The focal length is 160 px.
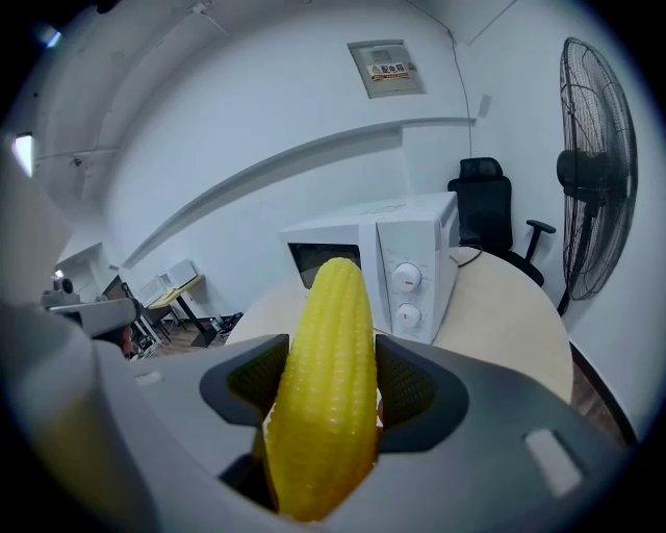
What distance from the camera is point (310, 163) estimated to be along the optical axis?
3.676 feet

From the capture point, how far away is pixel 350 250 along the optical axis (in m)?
0.282

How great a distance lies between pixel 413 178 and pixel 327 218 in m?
1.021

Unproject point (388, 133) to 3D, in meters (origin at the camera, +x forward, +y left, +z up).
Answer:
(0.973, -0.421, 0.976)

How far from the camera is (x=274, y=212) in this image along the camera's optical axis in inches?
51.08

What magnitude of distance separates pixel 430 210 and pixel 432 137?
1.237 metres

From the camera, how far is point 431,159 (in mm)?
945

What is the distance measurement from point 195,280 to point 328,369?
2246 millimetres

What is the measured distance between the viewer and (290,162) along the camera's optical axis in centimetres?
112.5

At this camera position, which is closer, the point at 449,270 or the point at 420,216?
the point at 420,216

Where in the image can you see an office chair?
(488,208)

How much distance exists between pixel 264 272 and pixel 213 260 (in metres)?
0.672

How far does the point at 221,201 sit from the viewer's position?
1.279 metres

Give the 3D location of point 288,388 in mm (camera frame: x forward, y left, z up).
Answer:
(61, 21, -60)

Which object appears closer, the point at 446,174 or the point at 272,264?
the point at 446,174

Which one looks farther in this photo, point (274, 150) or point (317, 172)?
point (317, 172)

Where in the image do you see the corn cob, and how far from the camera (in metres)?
(328, 386), 0.058 metres

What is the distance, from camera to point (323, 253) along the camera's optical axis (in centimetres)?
35.1

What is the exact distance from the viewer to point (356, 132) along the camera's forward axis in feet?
3.096
